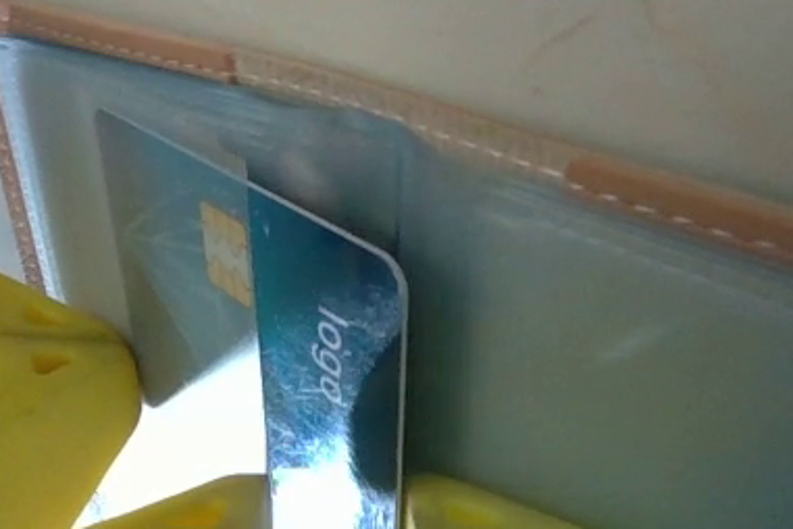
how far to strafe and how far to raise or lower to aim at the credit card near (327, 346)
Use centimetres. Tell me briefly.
About 0.1 cm to the left and 2.1 cm up.
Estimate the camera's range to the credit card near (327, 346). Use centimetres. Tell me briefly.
Roughly 8.7 cm from the viewpoint.
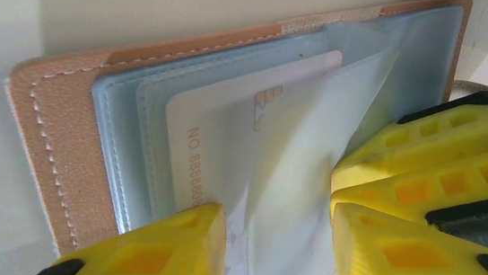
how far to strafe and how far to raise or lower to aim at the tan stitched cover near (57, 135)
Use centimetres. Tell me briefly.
About 4.5 cm to the left and 3.3 cm up.
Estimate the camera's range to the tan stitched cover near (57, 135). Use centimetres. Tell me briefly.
Roughly 7.1 cm from the viewpoint.
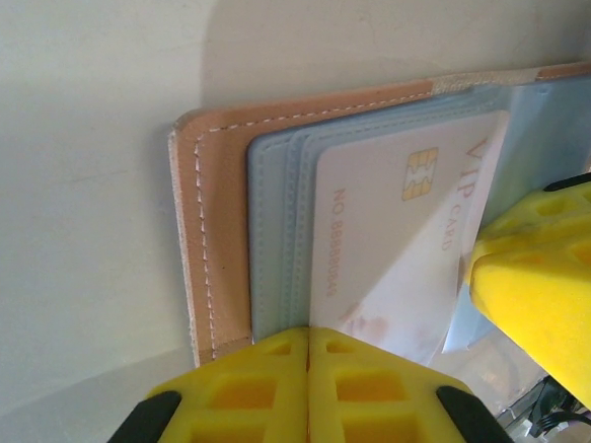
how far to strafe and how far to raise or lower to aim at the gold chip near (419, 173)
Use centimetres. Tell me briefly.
About 2.4 cm to the right and 3.9 cm up.
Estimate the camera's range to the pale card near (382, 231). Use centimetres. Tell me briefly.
Roughly 8.9 cm from the viewpoint.
